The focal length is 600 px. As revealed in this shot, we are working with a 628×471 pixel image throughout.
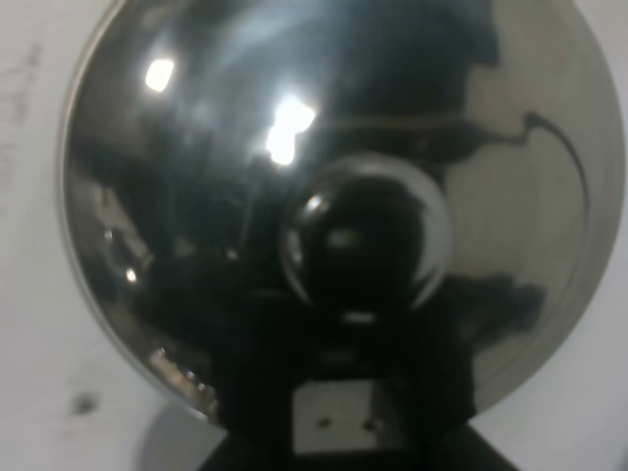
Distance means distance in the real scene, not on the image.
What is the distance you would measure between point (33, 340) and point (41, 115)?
87mm

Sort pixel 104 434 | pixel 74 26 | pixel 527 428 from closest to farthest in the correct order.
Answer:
pixel 74 26
pixel 104 434
pixel 527 428

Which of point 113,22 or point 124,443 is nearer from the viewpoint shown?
point 113,22

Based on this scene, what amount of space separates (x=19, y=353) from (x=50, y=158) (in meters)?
0.079

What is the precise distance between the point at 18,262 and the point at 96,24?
89 mm

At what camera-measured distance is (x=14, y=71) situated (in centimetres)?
19.5

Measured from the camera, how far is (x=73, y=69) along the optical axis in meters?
0.201

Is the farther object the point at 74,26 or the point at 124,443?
the point at 124,443

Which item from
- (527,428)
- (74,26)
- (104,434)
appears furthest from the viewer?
(527,428)

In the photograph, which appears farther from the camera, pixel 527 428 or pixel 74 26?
pixel 527 428

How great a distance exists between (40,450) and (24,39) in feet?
0.541

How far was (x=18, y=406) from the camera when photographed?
0.791ft

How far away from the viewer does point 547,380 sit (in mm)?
344

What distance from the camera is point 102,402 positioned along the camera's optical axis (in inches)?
9.96

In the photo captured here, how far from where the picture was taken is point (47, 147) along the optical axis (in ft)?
0.680

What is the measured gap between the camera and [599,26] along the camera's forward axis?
0.258 meters

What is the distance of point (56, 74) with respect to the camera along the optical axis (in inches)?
7.86

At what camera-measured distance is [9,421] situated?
0.795ft

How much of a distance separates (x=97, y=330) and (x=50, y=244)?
0.040 metres

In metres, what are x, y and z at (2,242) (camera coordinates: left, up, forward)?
(0.112, -0.002, 0.215)

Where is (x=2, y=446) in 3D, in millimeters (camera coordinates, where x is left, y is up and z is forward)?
(128, -86, 246)

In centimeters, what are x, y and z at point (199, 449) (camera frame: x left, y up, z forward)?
(5.4, -9.8, 27.6)

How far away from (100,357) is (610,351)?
28.1 cm
